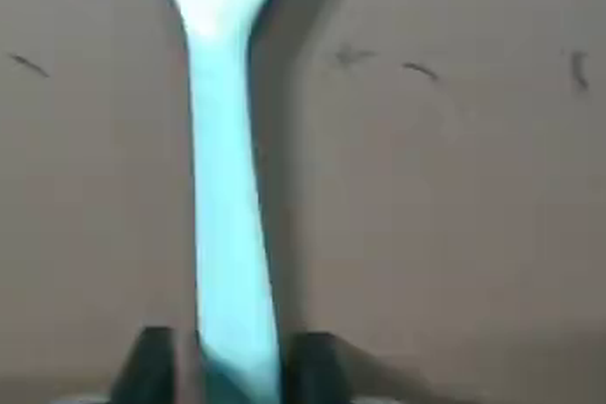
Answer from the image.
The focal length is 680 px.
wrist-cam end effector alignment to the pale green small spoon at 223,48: left by 0 inches, up by 3 inches
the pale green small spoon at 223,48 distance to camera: 5 inches
